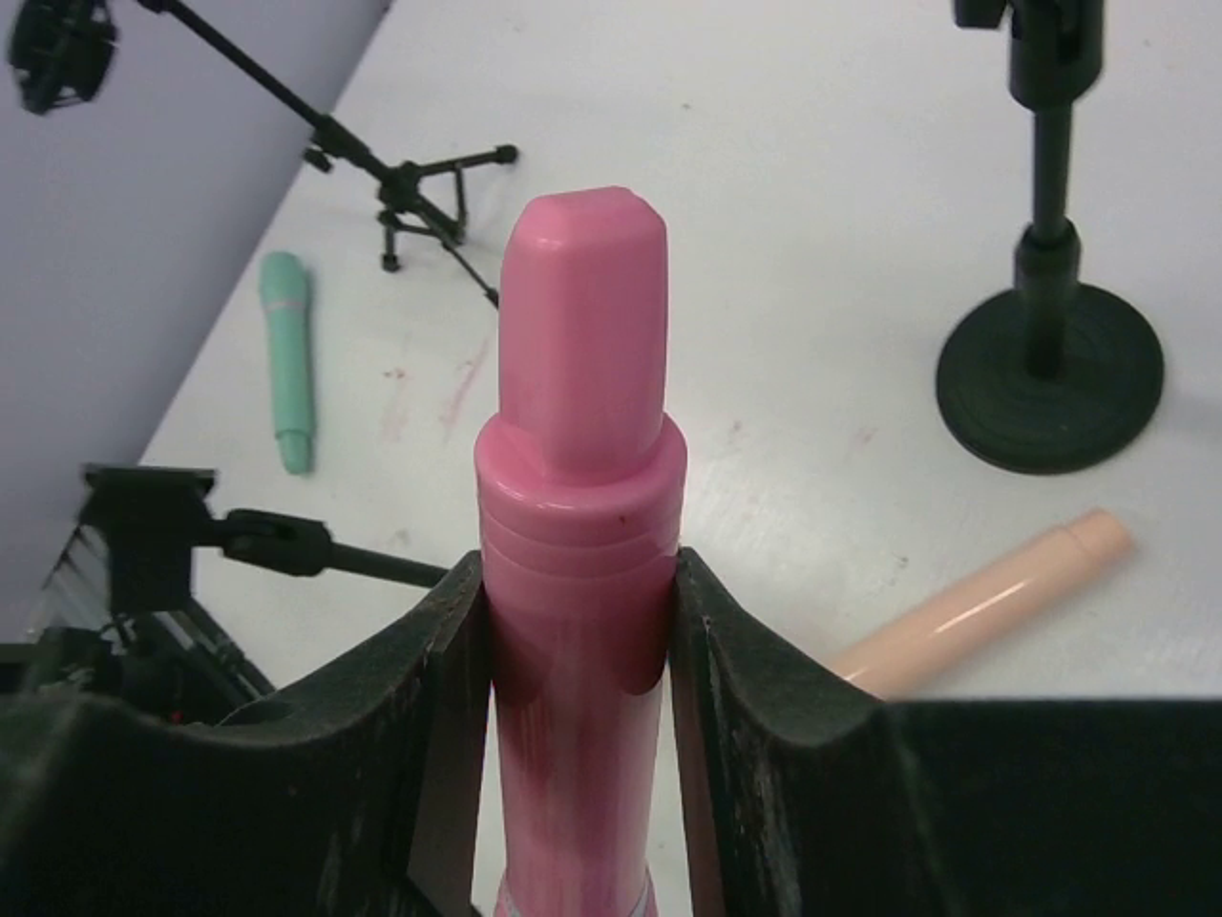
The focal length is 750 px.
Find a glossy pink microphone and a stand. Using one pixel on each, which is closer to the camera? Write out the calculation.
Glossy pink microphone: at (579, 457), depth ≈ 10.2 cm
Stand: at (1051, 373), depth ≈ 39.3 cm
Compare the depths: 10.2 < 39.3
Closer to the camera: glossy pink microphone
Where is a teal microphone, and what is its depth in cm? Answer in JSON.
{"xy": [281, 276], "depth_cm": 73.3}
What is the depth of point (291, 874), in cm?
5.6
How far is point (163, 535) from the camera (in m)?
0.25
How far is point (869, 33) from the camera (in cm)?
53.1
